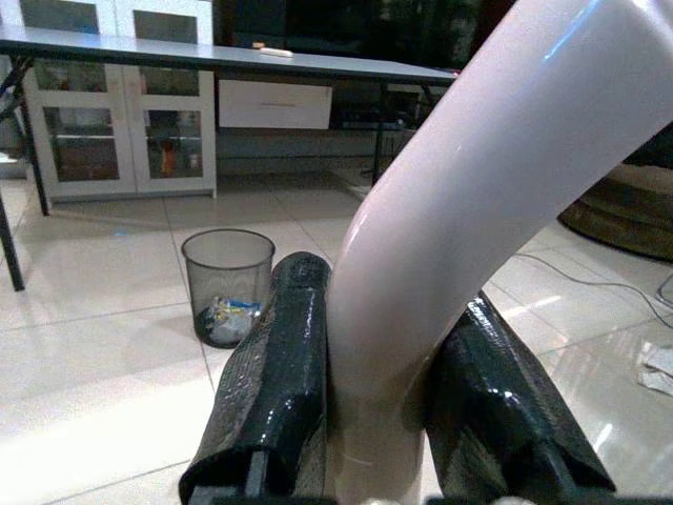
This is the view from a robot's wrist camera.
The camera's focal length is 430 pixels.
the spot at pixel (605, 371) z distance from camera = 44.5 in
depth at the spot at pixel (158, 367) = 38.4 in
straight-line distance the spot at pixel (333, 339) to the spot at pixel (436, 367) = 0.7 in
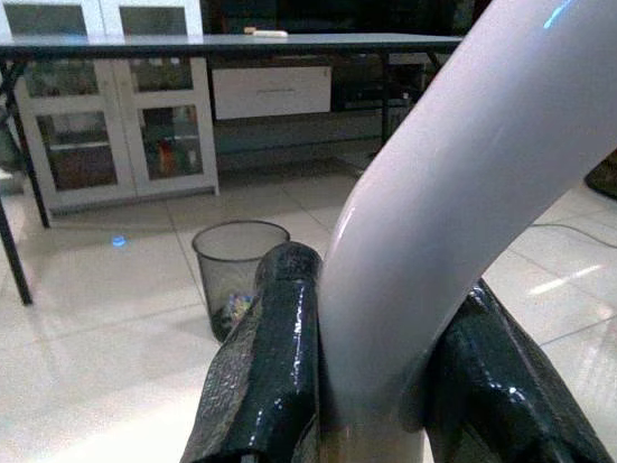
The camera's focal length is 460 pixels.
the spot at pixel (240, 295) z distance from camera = 39.5 in
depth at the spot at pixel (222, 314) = 40.5 in
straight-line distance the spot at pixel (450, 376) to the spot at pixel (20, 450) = 39.7 in
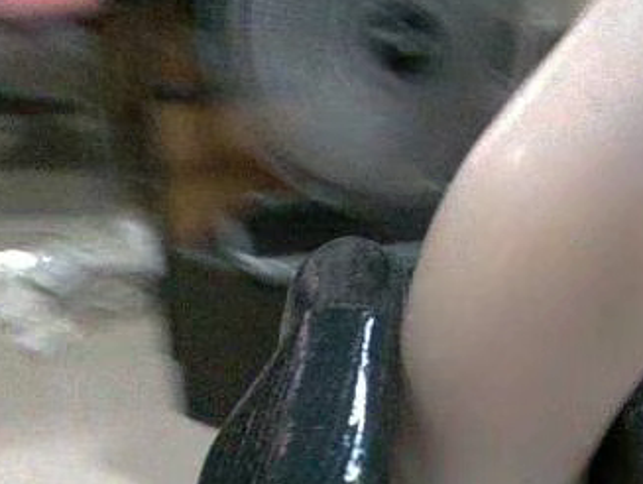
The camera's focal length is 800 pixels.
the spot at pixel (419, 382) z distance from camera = 2.7 in
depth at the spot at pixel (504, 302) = 2.4 in
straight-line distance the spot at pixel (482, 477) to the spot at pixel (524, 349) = 0.5 in
